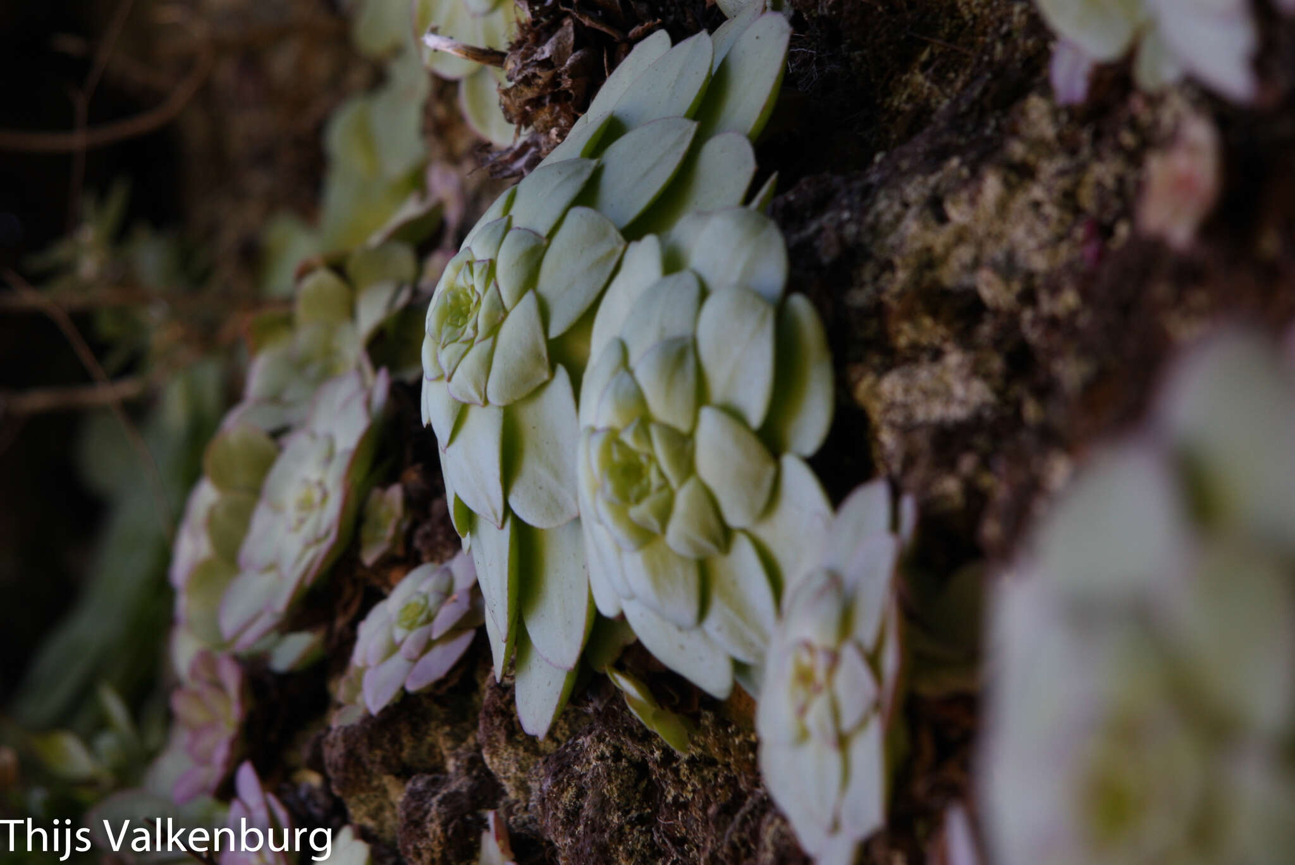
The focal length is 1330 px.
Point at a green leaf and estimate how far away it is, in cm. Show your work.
Position in the image: (497, 586)
Opposite edges: (492, 526), (501, 679)
Span in pixels = √((501 − 492)² + (679 − 526)²) = 153 px
True span ≈ 2.2 cm
Distance from the camera = focal length × true span / span in pixels = 1330 × 2.2 / 153 = 19.1 cm
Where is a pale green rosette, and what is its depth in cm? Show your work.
Position in the image: (552, 317)
Opposite edges: (495, 669), (666, 37)
Span in pixels = √((666 − 495)² + (669 − 37)²) = 655 px
True span ≈ 9.3 cm
Distance from the camera = focal length × true span / span in pixels = 1330 × 9.3 / 655 = 18.9 cm
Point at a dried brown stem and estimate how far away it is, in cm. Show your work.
Position in the image: (465, 49)
Opposite edges: (422, 38), (503, 61)
Span in pixels = √((503 − 422)² + (61 − 38)²) = 84 px
True span ≈ 1.4 cm
Distance from the camera = focal length × true span / span in pixels = 1330 × 1.4 / 84 = 22.2 cm
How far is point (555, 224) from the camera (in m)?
0.19
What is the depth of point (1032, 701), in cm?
13.0
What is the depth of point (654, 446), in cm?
16.4
